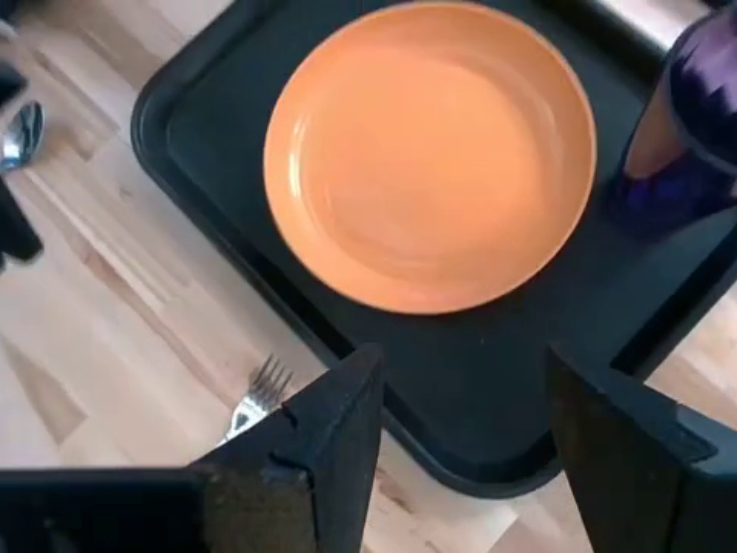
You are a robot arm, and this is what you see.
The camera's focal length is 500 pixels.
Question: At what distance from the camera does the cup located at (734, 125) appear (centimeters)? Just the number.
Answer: 27.1

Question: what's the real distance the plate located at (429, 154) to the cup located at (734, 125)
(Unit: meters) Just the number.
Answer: 0.211

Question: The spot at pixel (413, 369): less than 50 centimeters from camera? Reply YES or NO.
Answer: YES.

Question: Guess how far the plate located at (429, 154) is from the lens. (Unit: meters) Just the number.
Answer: 0.402

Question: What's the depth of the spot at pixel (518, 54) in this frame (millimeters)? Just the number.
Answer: 384

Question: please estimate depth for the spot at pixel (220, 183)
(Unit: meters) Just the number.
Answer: 0.439

